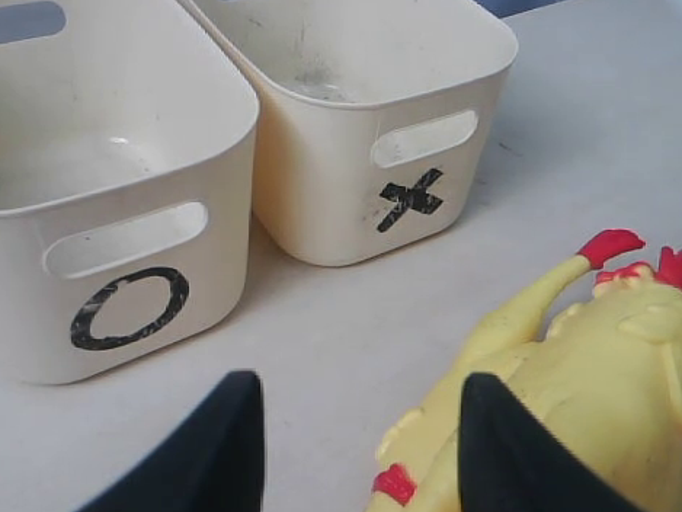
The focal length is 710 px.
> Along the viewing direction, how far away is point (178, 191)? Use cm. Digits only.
34.8
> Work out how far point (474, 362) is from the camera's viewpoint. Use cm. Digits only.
37.0
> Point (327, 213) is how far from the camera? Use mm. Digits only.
459
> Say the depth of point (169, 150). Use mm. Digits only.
546
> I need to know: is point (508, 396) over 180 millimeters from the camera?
Nope.
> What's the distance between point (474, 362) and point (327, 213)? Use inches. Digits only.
5.7
